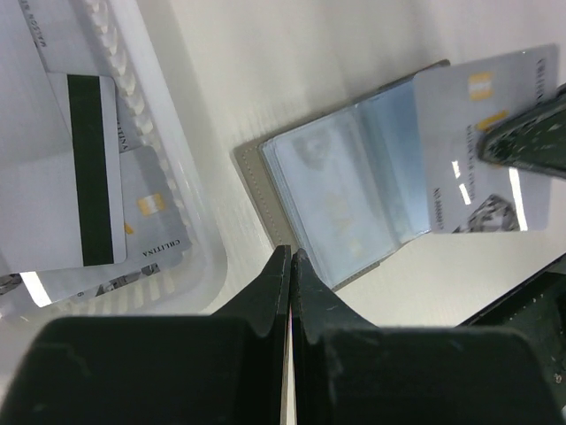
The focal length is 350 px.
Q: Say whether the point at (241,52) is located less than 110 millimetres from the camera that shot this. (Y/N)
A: N
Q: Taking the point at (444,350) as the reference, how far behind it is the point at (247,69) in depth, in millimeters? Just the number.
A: 156
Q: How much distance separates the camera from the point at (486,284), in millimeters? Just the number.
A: 275
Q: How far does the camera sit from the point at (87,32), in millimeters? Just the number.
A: 157
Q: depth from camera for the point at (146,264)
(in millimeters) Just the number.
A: 175
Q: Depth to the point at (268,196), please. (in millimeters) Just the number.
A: 197
